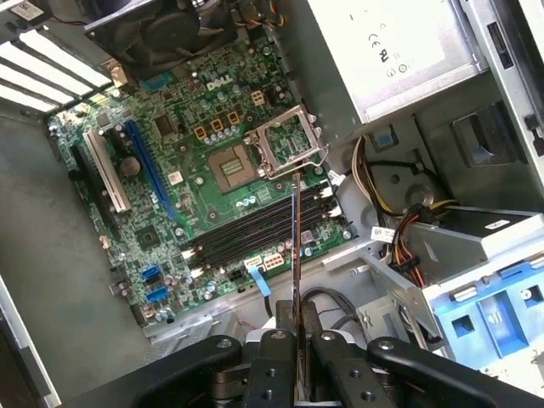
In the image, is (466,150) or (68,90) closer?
(466,150)

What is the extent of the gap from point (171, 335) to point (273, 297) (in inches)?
4.64

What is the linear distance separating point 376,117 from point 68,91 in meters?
0.294

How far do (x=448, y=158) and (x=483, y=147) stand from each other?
122mm

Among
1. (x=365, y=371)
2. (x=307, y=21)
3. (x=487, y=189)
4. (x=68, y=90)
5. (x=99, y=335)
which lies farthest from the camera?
(x=68, y=90)

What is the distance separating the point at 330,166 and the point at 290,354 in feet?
0.892

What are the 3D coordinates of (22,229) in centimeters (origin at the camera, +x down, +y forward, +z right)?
(1.7, 26.4, -19.9)

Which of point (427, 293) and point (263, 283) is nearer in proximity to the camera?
point (427, 293)

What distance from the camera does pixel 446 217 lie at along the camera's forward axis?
0.934 ft

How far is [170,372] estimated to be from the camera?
3.57 inches

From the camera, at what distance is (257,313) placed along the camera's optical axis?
0.368 metres

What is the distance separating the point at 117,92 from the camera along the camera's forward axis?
0.342 meters

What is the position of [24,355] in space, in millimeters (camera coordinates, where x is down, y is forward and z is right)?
(88, 197, -147)

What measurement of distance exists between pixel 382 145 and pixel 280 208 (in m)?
0.127

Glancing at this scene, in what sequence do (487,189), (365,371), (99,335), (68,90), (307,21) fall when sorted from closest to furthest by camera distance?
(365,371) → (307,21) → (487,189) → (99,335) → (68,90)

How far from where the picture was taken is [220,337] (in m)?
0.114

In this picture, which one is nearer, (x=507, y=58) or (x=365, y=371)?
(x=365, y=371)

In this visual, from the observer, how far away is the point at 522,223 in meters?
0.200

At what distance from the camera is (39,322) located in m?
0.243

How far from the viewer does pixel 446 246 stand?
0.827ft

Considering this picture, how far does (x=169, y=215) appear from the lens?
34.8cm

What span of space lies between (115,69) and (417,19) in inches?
10.51

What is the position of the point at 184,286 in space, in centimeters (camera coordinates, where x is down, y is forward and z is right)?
(8.2, 35.3, -9.2)
